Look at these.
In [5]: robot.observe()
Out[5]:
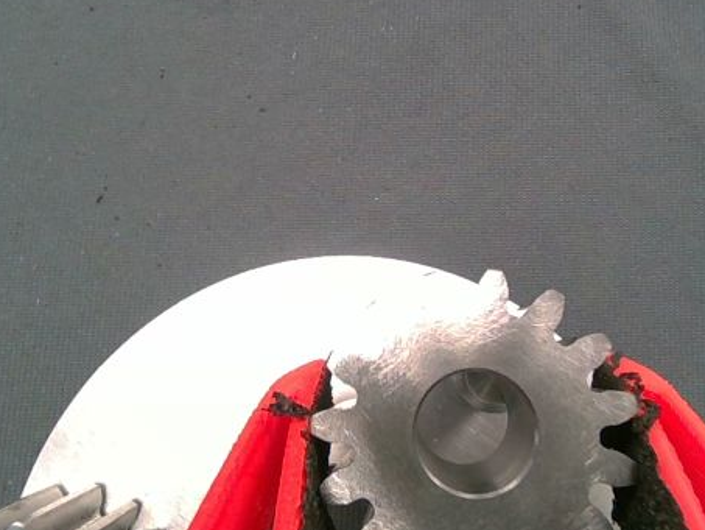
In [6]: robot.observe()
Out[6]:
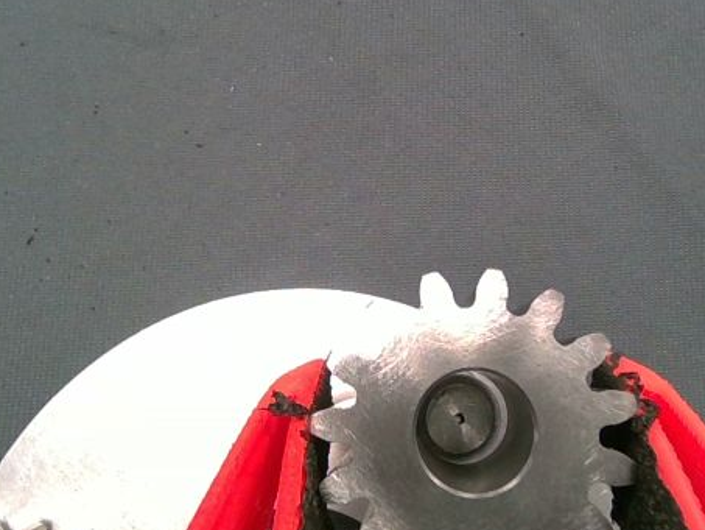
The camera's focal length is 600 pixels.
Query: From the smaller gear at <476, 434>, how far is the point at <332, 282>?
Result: 0.066 m
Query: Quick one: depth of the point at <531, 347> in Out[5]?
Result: 0.074 m
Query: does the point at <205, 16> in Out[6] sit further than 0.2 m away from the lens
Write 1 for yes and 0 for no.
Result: 0
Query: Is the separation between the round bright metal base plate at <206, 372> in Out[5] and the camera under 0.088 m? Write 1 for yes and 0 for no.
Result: 0
